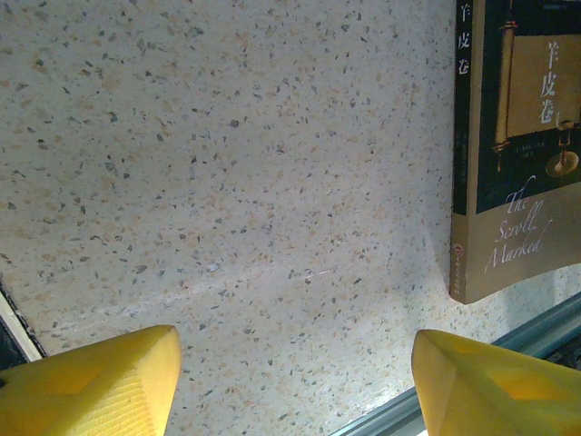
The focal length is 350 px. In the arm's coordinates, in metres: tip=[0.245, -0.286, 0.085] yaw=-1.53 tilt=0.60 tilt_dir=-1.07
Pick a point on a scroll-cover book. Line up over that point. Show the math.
Scroll-cover book: at (517, 136)
Going straight down, the gripper lands at: (208, 264)
Offset right in the picture ≈ 0.197 m
Offset up in the picture ≈ 0.055 m
Picture right, in the arm's axes = (cos(yaw), sin(yaw)) = (cos(-1.53), sin(-1.53)) = (0.041, -0.999)
Picture up, in the arm's axes = (-sin(yaw), cos(yaw)) = (0.999, 0.041)
Move = offset right × picture right + offset up × picture up = 0.197 × (0.041, -0.999) + 0.055 × (0.999, 0.041) = (0.063, -0.195) m
Goal = tip + move = (0.245, -0.286) + (0.063, -0.195) = (0.308, -0.481) m
Length of the move = √(0.063² + (-0.195)²) = 0.205 m
Lined up before the move (within 0.02 m)? 0.205 ≥ 0.02, so no
